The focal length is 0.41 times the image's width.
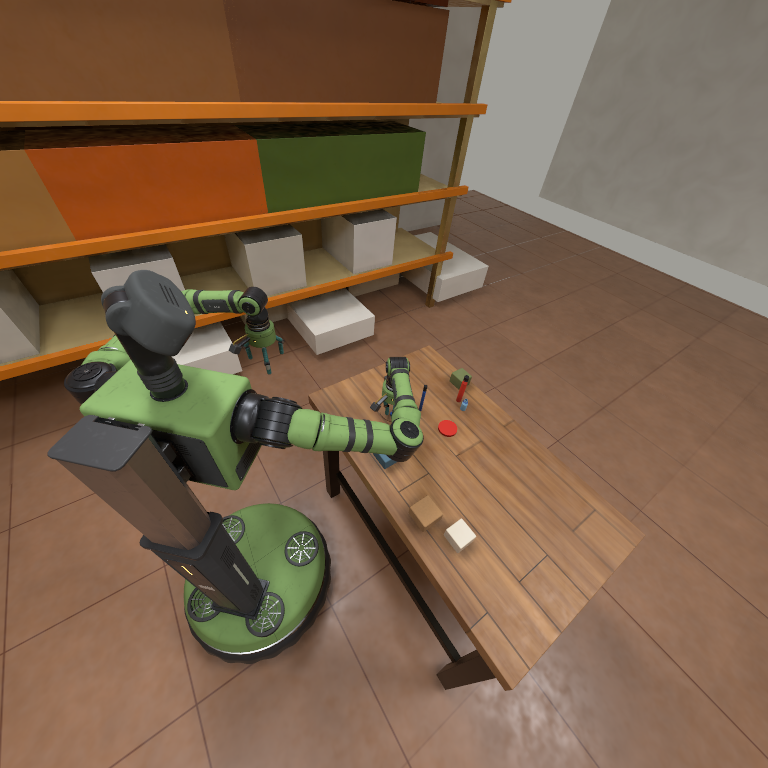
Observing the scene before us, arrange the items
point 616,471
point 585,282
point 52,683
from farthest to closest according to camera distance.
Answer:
point 585,282, point 616,471, point 52,683

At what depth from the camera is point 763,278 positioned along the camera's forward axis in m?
4.074

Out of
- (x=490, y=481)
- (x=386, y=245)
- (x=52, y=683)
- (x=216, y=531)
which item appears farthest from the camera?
(x=386, y=245)

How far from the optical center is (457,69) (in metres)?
3.453

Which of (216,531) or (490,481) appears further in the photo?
(490,481)

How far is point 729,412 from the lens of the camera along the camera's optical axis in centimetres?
250.4

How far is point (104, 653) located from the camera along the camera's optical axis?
4.285 ft

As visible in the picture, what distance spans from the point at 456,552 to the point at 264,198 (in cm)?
196.2

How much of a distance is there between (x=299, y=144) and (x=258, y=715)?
2.543m

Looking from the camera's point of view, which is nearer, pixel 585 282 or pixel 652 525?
pixel 652 525

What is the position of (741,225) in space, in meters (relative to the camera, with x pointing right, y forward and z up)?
(4.298, 4.066, 1.905)

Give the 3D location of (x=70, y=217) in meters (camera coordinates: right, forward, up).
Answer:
(-1.371, 1.479, 0.728)

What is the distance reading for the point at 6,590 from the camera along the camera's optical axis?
55.93 inches

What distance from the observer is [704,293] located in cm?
381.8

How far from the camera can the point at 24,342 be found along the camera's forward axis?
1664 millimetres

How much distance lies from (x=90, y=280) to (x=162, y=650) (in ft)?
6.740

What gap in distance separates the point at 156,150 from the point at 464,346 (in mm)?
2249

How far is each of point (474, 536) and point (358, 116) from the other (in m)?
2.063

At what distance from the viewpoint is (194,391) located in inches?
27.11

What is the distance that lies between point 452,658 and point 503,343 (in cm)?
227.0

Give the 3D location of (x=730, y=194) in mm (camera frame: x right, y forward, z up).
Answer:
(4147, 4048, 2268)

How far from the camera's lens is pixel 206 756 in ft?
3.754
